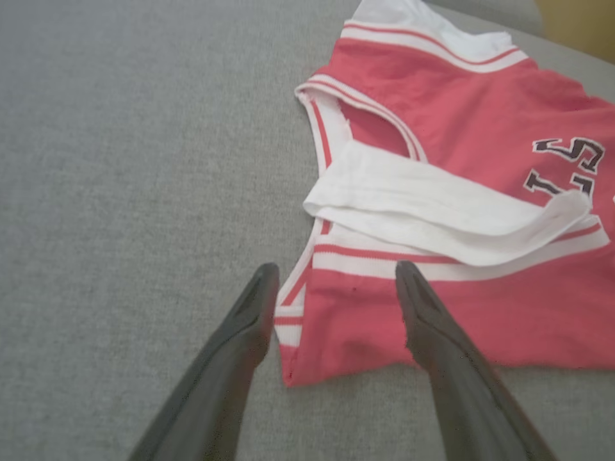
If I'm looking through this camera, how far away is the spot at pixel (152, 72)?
Around 19.2 centimeters.
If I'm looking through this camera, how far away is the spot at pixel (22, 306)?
Around 12.4 centimeters.
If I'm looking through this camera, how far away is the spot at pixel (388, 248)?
Around 14.6 centimeters.
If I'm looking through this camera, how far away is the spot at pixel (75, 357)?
Around 11.9 centimeters.
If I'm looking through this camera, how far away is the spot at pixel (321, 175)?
Around 16.8 centimeters.
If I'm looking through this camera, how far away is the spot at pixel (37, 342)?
Around 11.9 centimeters.
